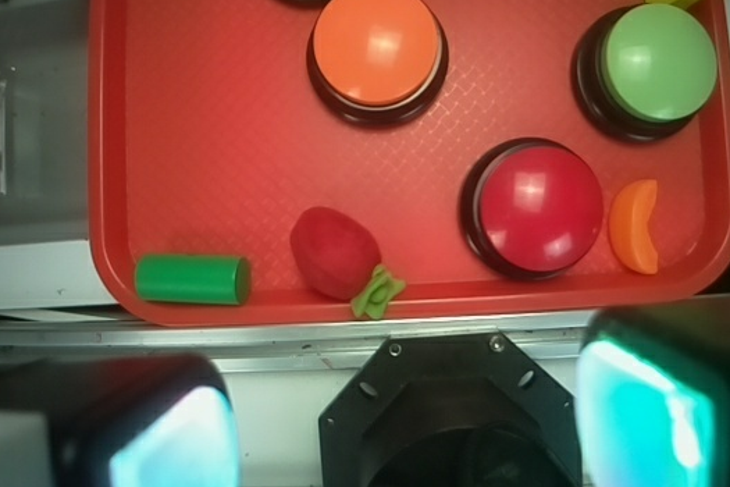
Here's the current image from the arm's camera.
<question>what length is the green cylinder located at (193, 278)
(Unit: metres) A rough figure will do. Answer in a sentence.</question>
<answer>The longest visible dimension of the green cylinder located at (193, 278) is 0.07 m.</answer>
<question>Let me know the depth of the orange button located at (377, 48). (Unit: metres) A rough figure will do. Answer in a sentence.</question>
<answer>Along the camera's viewing axis, the orange button located at (377, 48) is 0.26 m out.</answer>
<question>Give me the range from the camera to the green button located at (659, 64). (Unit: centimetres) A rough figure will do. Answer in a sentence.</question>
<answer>Looking through the camera, the green button located at (659, 64) is about 26 cm away.</answer>
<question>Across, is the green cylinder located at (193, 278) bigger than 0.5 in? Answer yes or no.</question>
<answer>yes</answer>
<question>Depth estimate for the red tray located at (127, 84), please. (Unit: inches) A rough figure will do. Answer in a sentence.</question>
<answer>The estimated depth of the red tray located at (127, 84) from the camera is 12 in.</answer>
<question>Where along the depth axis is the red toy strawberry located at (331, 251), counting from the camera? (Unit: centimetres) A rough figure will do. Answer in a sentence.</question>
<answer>The red toy strawberry located at (331, 251) appears at a camera distance of 27 cm.</answer>
